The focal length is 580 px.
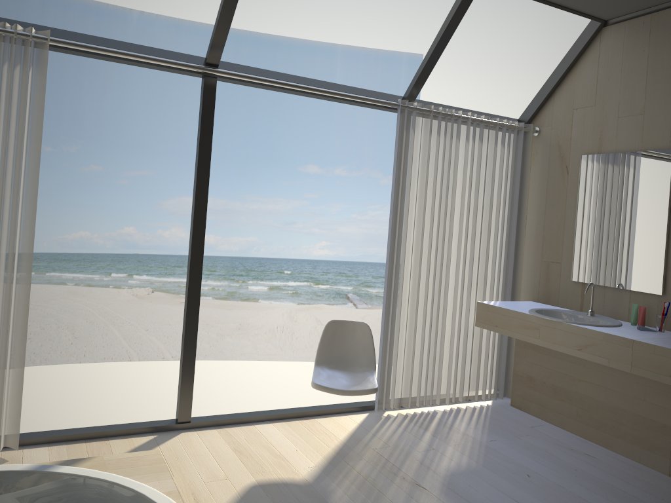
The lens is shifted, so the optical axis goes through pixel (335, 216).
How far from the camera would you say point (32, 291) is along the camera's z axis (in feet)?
39.6

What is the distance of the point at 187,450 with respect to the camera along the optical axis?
121 inches

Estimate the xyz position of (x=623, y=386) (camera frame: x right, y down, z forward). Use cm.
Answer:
(173, 102, 349)

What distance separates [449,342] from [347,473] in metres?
1.43

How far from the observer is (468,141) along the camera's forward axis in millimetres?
4081

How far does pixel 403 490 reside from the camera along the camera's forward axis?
2807 mm

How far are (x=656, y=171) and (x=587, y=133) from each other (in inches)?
23.9

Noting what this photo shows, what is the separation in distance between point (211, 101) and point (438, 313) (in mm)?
2065

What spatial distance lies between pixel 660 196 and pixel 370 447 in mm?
2274

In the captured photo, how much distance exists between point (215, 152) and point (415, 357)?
10476mm

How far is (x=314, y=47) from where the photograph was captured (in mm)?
14151

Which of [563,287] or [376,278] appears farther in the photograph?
[376,278]

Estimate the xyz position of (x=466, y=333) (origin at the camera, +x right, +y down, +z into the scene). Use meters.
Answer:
(0.94, 0.84, 4.15)

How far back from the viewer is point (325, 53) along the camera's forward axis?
14211 millimetres

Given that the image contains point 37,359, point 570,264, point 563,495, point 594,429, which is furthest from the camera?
point 37,359

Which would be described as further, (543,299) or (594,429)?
(543,299)

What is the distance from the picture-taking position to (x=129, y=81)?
42.2ft

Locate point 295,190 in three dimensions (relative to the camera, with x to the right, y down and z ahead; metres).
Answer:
(-0.96, -0.64, 14.11)

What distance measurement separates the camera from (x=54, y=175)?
12.2 m

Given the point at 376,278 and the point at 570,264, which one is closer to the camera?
the point at 570,264

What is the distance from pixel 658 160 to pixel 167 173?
11.4 metres

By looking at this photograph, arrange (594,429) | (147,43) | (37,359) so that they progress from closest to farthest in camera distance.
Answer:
(594,429) < (37,359) < (147,43)

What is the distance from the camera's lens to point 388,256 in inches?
150
